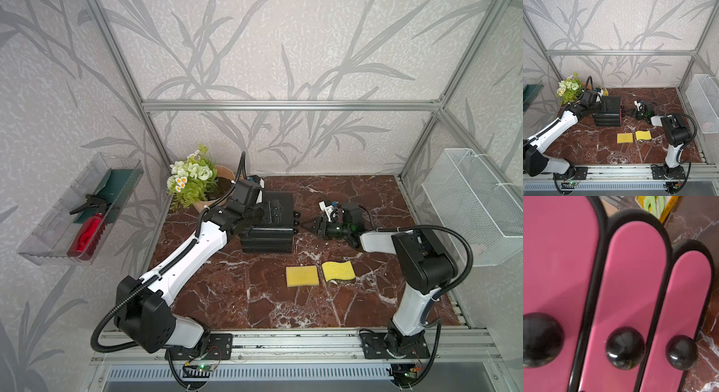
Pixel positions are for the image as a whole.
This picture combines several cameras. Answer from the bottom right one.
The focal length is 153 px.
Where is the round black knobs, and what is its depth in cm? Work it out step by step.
Pixel: (625, 347)
Edges: (605, 348), (644, 348)
Size in the image = 644 - 605 = 39 px
Actual size ≈ 3.0 cm
Depth = focal length × actual size / size in the image = 153 × 3.0 / 39 = 11.8 cm
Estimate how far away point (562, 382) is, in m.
0.116
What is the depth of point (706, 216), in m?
0.194
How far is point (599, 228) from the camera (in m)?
0.105
